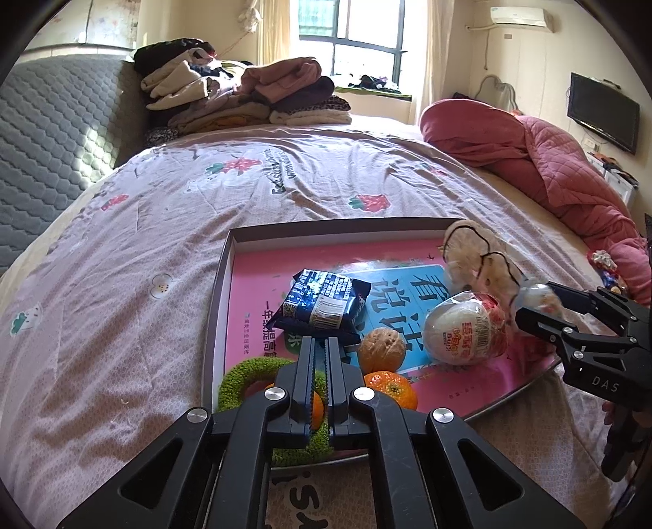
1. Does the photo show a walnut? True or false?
True
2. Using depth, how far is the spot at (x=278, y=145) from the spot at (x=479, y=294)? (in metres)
0.60 meters
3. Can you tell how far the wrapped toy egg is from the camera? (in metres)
0.14 meters
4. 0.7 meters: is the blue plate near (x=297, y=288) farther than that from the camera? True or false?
Blue plate not found
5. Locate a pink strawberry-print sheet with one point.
(x=285, y=183)
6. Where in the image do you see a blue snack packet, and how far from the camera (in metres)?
(x=323, y=303), 0.18 meters
